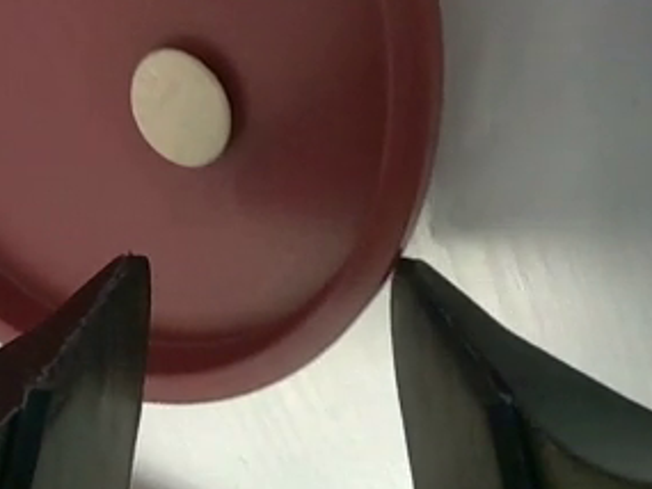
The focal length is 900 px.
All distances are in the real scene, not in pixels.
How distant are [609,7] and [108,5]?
8.4cm

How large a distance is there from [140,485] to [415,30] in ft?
0.474

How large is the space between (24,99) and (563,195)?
0.105 m

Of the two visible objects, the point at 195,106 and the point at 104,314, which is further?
the point at 195,106

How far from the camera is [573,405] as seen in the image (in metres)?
0.089

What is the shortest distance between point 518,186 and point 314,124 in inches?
1.37

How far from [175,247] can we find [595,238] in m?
0.078

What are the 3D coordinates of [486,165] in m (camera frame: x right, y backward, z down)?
(0.026, -0.148, -0.013)

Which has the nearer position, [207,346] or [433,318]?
[433,318]

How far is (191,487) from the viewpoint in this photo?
0.716 feet

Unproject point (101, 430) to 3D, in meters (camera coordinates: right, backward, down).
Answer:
(-0.028, -0.111, 0.023)

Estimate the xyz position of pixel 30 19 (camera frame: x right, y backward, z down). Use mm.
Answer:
(-56, -164, -43)

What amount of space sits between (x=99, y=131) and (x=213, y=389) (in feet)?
0.177

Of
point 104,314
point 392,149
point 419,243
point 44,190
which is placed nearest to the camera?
point 104,314

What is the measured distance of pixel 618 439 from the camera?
0.079 m

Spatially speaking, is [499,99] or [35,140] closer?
[499,99]

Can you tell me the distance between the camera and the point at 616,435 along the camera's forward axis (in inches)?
3.18

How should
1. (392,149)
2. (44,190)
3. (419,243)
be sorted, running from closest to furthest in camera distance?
(392,149), (419,243), (44,190)

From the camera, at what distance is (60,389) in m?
0.092

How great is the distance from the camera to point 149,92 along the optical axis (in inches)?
6.24

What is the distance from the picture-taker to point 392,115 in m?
0.137

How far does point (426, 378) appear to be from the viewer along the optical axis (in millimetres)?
119

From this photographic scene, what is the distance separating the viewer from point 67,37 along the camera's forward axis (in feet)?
0.534
